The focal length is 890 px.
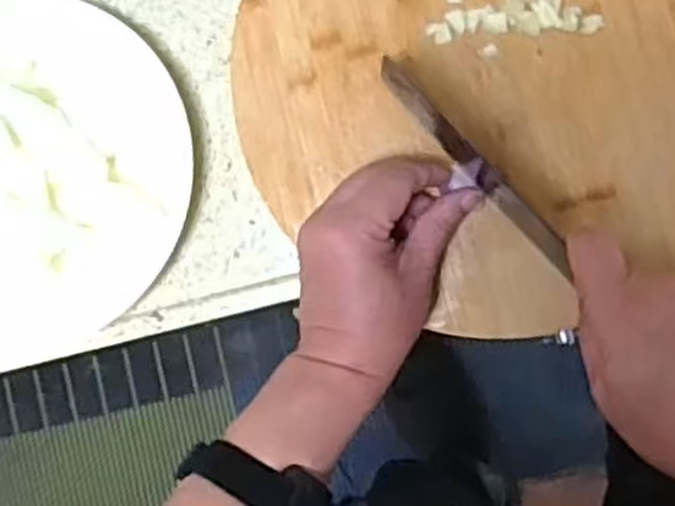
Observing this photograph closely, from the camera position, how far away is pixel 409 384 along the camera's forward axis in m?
1.374

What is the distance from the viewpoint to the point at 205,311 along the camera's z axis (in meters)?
0.582

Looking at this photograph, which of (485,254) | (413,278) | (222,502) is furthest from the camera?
(485,254)

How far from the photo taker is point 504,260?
0.532 metres

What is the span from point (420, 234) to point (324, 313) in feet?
0.227

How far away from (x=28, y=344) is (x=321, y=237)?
23.5 cm

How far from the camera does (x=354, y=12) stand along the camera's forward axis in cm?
54.0

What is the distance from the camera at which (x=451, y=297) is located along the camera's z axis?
0.541 metres

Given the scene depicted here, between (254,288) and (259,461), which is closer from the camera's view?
(259,461)

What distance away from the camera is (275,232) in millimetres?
573

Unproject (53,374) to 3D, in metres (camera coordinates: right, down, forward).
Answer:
(-0.441, 0.186, 1.446)

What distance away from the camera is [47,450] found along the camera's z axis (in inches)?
58.01

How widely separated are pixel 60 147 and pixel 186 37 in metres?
0.108

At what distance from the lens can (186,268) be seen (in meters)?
0.581

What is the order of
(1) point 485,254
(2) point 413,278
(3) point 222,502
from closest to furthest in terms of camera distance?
(3) point 222,502
(2) point 413,278
(1) point 485,254

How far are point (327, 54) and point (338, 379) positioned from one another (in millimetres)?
204

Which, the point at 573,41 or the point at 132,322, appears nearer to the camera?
the point at 573,41

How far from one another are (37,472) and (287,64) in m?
1.138

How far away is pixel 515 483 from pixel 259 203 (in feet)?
3.001

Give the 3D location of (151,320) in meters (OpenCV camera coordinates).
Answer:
(-0.119, 0.042, 0.587)

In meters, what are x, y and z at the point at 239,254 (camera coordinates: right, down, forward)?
(-0.062, 0.000, 0.579)

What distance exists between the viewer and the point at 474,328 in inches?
21.23

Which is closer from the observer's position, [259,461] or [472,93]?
[259,461]
